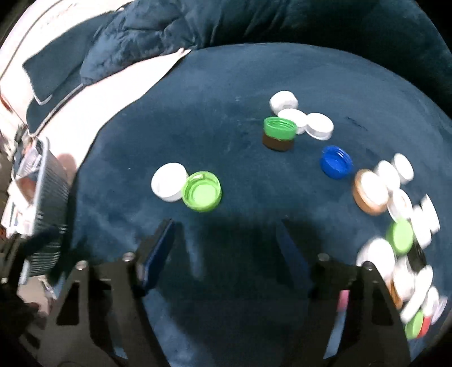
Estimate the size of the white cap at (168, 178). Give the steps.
Physical size ≈ 3.2 cm
Opposite edges: (162, 200), (174, 162)
Size in the image = √((174 - 162)² + (200 - 162)²) = 40 px
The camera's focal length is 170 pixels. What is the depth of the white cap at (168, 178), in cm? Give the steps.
Distance = focal length · physical size / size in the image = 170 · 3.2 / 40 = 13.6 cm
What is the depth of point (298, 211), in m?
0.112
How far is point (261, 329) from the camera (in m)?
0.081
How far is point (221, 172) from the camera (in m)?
0.139
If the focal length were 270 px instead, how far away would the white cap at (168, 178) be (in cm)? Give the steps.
Distance = focal length · physical size / size in the image = 270 · 3.2 / 40 = 21.6 cm
